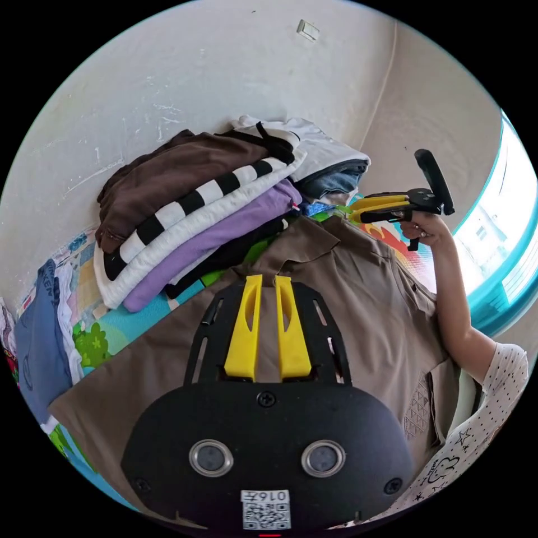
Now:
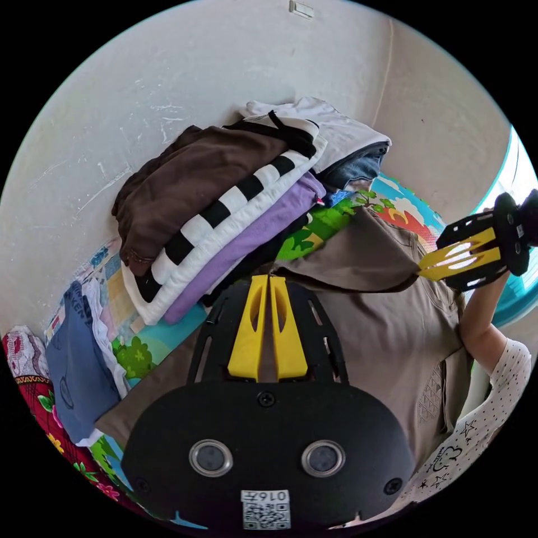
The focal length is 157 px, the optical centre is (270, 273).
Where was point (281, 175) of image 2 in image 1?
[258, 176]
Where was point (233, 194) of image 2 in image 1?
[211, 187]
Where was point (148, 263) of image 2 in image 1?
[118, 240]
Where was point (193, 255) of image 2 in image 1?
[162, 238]
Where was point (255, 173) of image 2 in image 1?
[234, 171]
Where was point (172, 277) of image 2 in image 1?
[138, 258]
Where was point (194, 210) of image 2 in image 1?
[171, 196]
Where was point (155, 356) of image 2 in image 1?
[111, 346]
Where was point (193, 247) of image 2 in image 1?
[163, 230]
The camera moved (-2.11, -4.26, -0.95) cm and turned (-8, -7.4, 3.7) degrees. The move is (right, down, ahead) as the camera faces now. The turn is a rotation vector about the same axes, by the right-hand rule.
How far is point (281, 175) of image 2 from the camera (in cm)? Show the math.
Same point in image 1: (258, 176)
Lens distortion: too large to triangulate
Depth by eye ~ 23.8 cm
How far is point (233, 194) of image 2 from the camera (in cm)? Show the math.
Same point in image 1: (211, 187)
Lens distortion: too large to triangulate
Depth by eye ~ 21.9 cm
